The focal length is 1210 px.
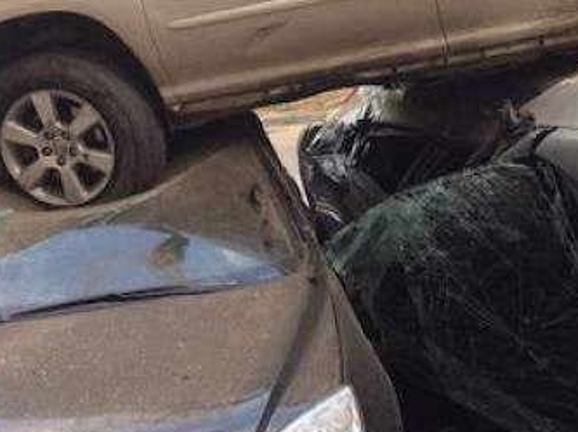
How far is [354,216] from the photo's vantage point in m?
5.40

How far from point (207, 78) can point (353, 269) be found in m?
0.96

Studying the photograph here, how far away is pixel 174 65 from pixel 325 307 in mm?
1590

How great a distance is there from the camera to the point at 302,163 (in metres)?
6.62

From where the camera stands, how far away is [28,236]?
13.3 feet

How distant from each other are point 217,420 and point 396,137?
2.90 m

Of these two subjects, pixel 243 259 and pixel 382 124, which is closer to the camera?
pixel 243 259

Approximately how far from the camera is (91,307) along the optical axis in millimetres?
3633

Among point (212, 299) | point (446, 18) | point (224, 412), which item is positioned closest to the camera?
point (224, 412)

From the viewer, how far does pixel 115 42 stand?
4.77m

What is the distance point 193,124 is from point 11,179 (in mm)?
735

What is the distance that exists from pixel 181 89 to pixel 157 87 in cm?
10

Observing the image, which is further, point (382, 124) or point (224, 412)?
point (382, 124)

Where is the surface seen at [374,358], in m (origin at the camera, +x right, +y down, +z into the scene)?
(0.24, 0.40, 3.39)

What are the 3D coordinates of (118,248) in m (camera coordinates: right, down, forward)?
(-0.53, 0.10, 3.88)

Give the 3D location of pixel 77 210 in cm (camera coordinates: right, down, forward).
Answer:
(-72, -2, 423)

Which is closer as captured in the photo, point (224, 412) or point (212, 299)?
point (224, 412)

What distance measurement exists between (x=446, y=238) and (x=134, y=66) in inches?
61.3

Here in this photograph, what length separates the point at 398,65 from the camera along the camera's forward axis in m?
4.69

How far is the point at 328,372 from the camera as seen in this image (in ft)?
10.3

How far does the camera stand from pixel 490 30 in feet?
15.2

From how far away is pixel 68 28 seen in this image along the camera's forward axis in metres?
4.77

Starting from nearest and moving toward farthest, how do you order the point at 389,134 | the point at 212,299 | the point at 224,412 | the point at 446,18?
the point at 224,412, the point at 212,299, the point at 446,18, the point at 389,134
